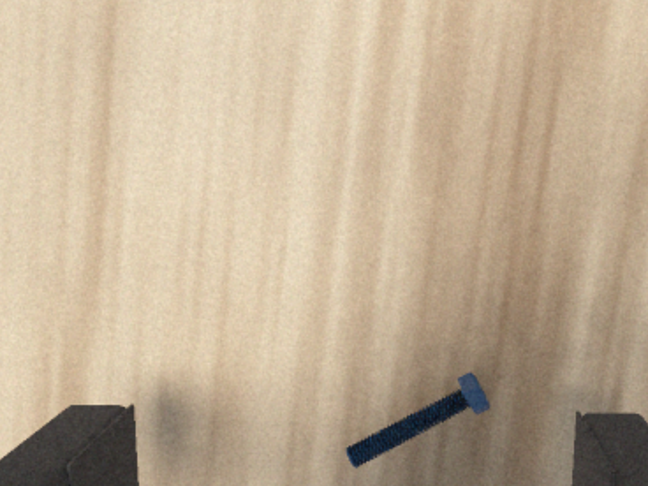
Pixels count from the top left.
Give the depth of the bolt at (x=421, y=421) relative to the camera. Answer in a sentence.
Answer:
The bolt at (x=421, y=421) has a depth from the camera of 151 mm.
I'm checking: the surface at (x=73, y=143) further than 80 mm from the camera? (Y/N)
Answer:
Y
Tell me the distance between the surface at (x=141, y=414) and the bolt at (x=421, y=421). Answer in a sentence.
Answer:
From the surface at (x=141, y=414) to the bolt at (x=421, y=421) it is 60 mm.
